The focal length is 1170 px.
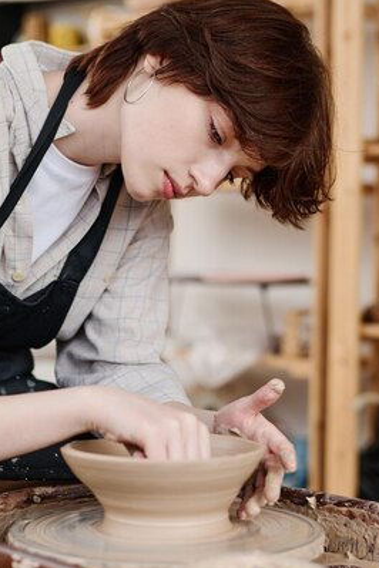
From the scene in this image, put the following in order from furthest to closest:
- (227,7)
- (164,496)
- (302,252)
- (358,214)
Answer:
(302,252) → (358,214) → (227,7) → (164,496)

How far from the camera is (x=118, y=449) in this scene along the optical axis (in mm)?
1473

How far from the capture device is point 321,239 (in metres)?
3.64

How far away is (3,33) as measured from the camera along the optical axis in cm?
480

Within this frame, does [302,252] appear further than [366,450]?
Yes

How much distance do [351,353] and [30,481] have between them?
1856 millimetres

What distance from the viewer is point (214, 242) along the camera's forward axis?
4505 millimetres

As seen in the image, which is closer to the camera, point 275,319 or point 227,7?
point 227,7

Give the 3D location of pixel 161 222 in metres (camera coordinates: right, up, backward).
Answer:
(-0.05, 0.10, -1.92)

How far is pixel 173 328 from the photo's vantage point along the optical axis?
4.53 meters

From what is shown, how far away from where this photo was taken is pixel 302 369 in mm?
3738

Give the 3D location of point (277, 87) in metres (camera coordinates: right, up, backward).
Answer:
(0.11, 0.25, -1.50)

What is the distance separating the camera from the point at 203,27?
1531mm

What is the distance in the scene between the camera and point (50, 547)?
51.1 inches

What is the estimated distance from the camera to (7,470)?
5.33 ft

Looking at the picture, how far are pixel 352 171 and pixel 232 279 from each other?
65 centimetres

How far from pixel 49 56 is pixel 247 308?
2769 millimetres

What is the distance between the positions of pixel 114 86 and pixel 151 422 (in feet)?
1.81

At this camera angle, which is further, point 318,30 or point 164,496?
point 318,30

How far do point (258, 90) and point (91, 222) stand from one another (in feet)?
1.34

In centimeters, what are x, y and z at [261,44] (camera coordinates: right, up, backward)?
(9, 31, -150)

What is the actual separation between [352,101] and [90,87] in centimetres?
187

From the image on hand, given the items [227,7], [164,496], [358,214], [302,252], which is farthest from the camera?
[302,252]
